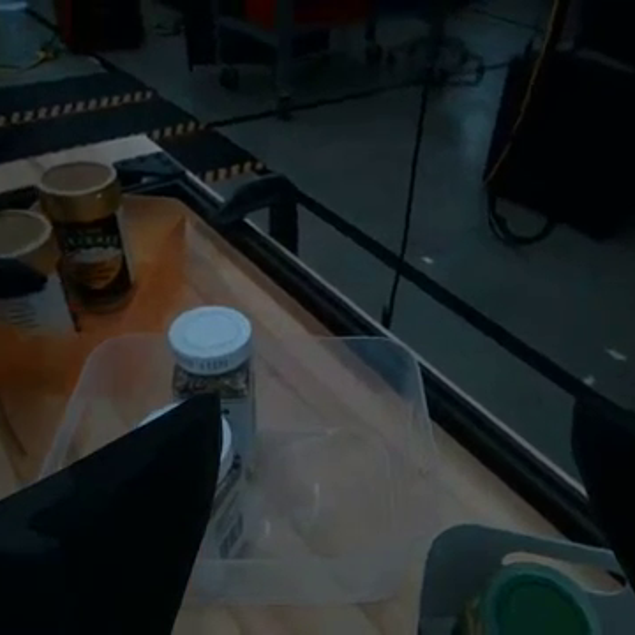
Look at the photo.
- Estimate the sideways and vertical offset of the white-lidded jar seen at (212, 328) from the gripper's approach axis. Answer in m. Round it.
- Left 0.09m, down 0.06m
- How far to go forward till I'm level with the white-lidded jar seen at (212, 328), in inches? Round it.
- 8in
